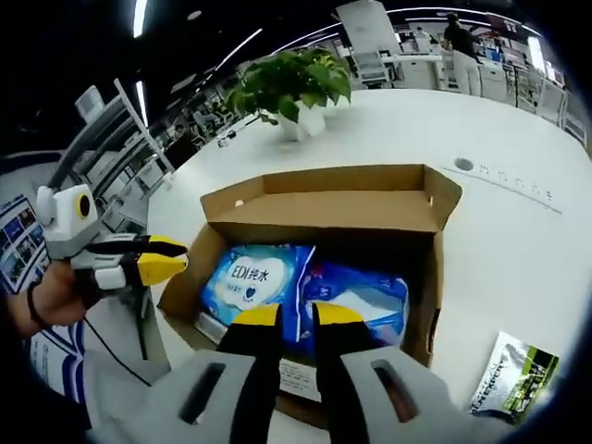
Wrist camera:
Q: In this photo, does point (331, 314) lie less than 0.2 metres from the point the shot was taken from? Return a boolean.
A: true
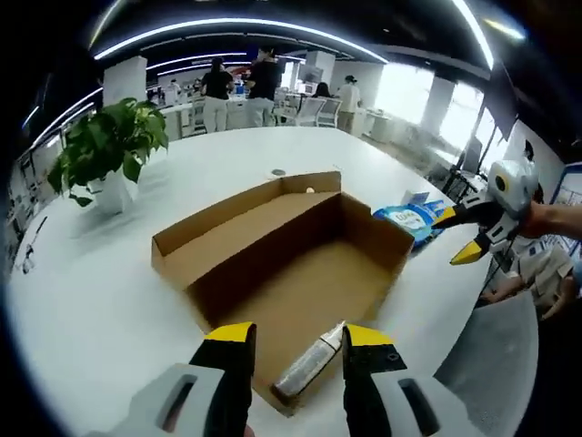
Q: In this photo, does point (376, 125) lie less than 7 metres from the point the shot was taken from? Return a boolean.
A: true
